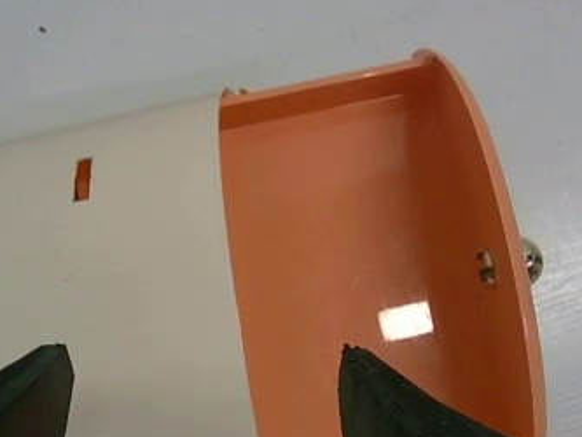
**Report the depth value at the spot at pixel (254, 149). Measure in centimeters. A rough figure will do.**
32 centimeters, roughly.

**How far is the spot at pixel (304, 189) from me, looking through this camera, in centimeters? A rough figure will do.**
It's 31 centimeters away.

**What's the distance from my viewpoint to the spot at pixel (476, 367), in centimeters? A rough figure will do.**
Close to 29 centimeters.

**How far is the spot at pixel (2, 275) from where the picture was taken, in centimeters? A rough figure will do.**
25 centimeters from the camera.

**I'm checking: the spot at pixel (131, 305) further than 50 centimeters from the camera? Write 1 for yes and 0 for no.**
0

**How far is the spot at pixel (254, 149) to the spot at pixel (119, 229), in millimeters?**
roughly 90 millimeters

